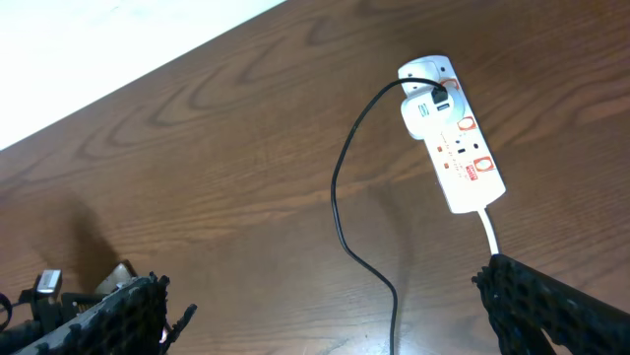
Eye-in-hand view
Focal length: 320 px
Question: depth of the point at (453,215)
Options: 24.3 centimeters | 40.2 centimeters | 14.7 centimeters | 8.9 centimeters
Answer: 40.2 centimeters

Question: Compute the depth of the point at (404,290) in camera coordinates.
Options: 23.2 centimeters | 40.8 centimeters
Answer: 40.8 centimeters

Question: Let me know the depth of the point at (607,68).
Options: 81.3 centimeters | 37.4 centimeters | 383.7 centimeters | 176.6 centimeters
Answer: 37.4 centimeters

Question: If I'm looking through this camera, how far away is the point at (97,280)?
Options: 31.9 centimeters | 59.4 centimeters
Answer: 59.4 centimeters

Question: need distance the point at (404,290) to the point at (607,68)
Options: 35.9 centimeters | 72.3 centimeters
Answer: 35.9 centimeters

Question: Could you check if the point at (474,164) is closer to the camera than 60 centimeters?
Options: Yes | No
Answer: Yes

